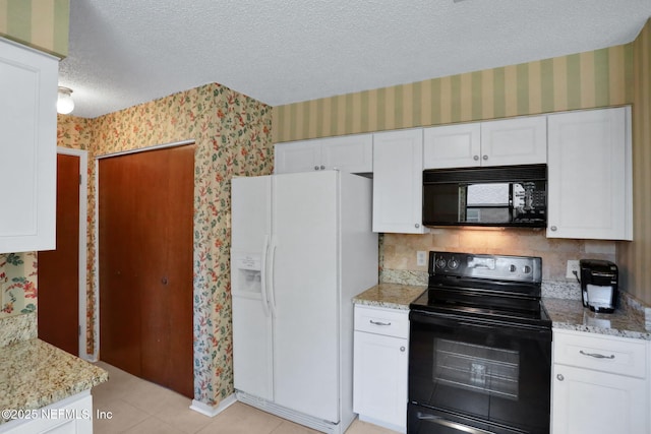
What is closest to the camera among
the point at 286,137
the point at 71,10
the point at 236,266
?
the point at 71,10

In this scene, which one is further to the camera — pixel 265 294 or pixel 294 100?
pixel 294 100

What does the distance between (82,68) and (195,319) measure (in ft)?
6.36

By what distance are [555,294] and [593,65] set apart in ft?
4.86

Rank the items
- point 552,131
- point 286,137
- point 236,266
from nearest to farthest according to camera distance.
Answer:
point 552,131 → point 236,266 → point 286,137

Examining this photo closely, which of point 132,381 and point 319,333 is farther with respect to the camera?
point 132,381

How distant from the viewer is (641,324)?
1.72 m

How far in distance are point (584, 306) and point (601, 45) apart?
5.17 ft

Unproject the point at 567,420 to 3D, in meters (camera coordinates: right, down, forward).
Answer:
(1.30, 1.09, 1.80)

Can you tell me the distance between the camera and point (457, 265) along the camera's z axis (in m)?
2.55

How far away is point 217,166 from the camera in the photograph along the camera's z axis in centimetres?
255

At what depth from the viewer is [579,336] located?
1780mm

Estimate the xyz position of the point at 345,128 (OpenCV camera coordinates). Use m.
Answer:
(0.17, -0.74, 2.80)

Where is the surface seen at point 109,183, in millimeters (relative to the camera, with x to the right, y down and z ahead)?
(-2129, -331, 3299)

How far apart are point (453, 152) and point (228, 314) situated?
2091mm

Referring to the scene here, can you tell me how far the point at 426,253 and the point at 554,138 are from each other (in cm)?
117

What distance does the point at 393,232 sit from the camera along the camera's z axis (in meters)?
2.56

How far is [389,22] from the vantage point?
177 cm

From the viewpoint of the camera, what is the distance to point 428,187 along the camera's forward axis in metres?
2.40

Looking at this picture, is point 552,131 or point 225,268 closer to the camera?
point 552,131

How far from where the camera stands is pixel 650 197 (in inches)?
68.1

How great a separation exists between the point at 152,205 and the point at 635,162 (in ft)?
11.4

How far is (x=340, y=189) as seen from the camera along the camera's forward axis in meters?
2.22
